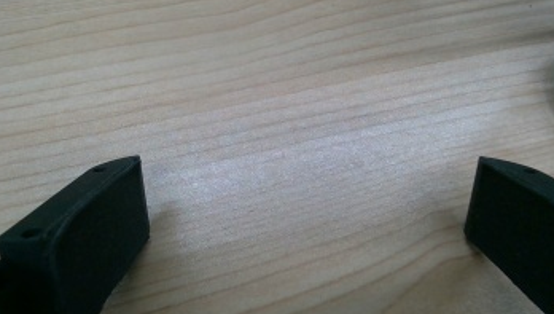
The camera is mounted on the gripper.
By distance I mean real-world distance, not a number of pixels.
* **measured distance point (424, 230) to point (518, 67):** 7.5 centimeters
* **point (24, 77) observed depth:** 12.2 centimeters
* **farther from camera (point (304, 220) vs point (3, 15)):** Point (3, 15)
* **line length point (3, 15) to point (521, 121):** 19.8 centimeters
